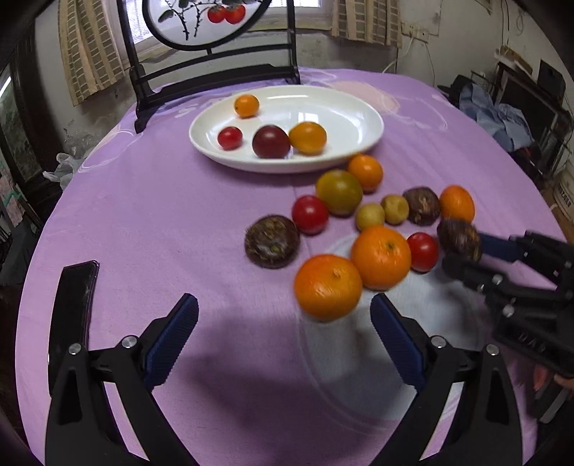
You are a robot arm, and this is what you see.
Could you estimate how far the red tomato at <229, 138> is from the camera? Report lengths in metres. I'd say 0.235 m.
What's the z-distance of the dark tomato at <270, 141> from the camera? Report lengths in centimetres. It's 20.2 cm away.
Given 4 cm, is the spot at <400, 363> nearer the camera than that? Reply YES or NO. NO.
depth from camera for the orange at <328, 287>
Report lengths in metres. About 0.123 m from the camera.
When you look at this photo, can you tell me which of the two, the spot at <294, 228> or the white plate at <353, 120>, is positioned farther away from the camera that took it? It would be the white plate at <353, 120>.
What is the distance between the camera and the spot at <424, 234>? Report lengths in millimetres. Roughly 148 mm.
